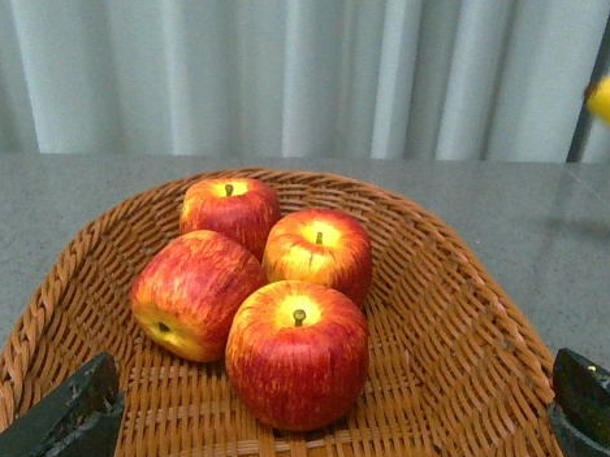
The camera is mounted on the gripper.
Camera-wise, the spot at (325, 20) or the spot at (76, 334), which is closer? Answer: the spot at (76, 334)
Distance of the spot at (496, 90) from the lens? Answer: about 65 centimetres
how far apart the spot at (325, 20) and the spot at (319, 366) Answer: about 47 centimetres
